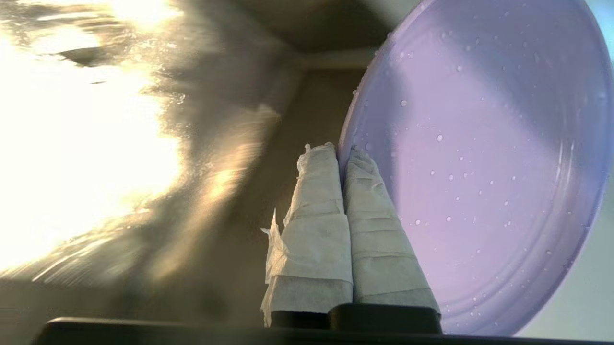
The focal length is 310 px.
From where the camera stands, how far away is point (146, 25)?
34.8cm

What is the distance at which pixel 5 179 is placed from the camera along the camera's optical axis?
0.32m

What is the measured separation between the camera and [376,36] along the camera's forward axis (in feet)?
0.99

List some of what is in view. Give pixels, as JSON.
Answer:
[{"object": "lavender plate", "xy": [484, 158]}]

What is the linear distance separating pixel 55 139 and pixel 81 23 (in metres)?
0.13

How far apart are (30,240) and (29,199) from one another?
4.8cm

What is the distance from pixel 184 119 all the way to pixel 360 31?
0.24 meters

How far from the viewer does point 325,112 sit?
0.37m

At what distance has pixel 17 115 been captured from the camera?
0.32m

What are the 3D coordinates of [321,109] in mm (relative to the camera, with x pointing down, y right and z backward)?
(-79, 16, -377)

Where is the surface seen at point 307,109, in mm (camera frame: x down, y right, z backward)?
(-83, -1, -399)

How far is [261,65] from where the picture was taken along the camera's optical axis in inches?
16.57

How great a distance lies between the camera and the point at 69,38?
1.050ft

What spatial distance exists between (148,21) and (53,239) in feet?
0.91

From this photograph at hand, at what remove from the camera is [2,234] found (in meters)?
0.33

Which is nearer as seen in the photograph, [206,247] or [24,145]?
[24,145]
